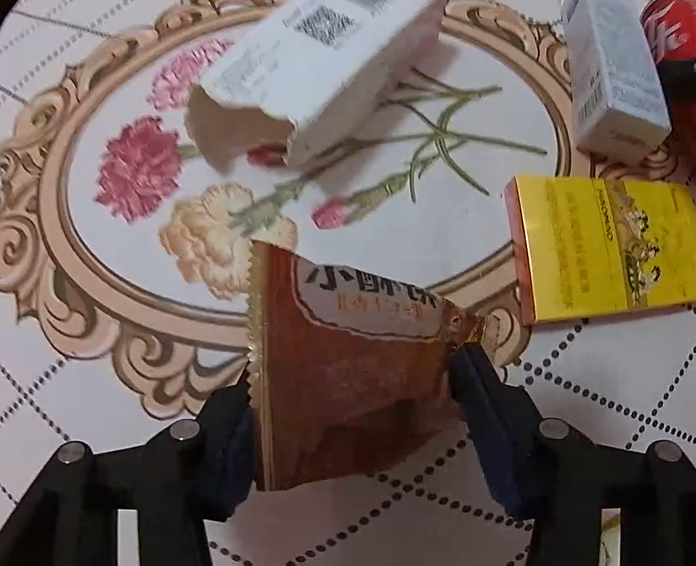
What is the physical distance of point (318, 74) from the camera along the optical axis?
116 millimetres

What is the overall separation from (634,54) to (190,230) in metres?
0.201

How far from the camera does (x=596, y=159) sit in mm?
148

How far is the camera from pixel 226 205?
0.143 metres

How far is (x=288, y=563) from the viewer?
4.67 inches

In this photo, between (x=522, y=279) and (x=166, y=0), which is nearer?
(x=522, y=279)

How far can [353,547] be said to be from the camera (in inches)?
4.73

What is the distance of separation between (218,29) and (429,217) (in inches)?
5.37

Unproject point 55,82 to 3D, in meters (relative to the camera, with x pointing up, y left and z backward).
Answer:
(0.103, 0.161, -0.157)

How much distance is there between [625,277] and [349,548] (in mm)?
140

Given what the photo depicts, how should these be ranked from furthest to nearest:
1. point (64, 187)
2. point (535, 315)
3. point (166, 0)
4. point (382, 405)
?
1. point (166, 0)
2. point (64, 187)
3. point (535, 315)
4. point (382, 405)

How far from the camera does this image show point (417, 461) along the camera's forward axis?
0.126 m

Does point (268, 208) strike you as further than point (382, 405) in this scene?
Yes

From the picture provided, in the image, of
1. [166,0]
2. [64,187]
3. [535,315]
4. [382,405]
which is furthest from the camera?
[166,0]

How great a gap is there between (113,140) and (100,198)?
28mm

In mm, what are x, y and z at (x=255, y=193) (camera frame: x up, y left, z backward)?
(33, 34, -144)

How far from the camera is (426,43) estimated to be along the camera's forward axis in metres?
0.148

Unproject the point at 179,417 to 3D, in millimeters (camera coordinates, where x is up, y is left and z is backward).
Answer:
(-48, 59, -129)

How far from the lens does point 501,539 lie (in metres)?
0.120

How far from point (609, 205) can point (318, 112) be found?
0.114 metres

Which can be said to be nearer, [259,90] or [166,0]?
[259,90]

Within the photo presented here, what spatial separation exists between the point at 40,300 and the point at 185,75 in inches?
4.64

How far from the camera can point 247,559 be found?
0.119 metres
